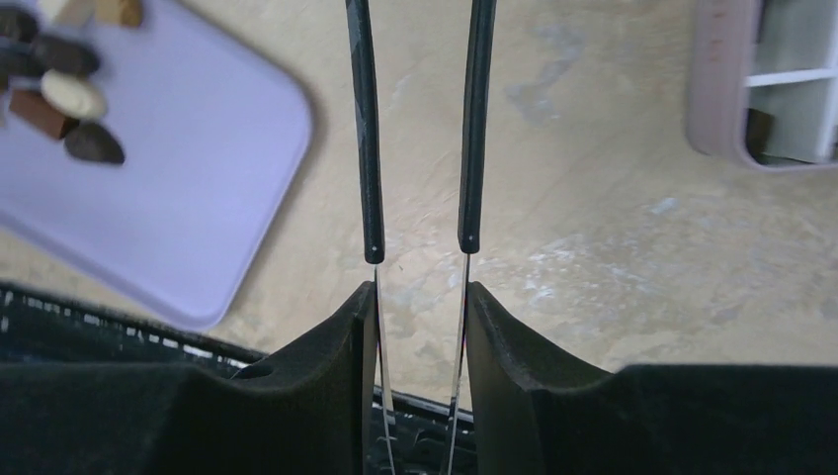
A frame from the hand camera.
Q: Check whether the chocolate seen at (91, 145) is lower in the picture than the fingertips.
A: No.
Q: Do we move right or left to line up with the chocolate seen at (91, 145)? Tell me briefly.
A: It's left for the chocolate seen at (91, 145).
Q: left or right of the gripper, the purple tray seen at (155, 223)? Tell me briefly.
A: Left, I think.
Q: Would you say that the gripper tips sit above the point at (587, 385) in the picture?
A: Yes.
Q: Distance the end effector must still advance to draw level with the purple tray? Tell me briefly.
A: Around 13 centimetres to go.
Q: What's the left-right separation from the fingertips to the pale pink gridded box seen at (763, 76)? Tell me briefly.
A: Should be 16 centimetres to the right.
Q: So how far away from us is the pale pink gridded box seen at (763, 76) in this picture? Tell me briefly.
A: Approximately 20 centimetres.
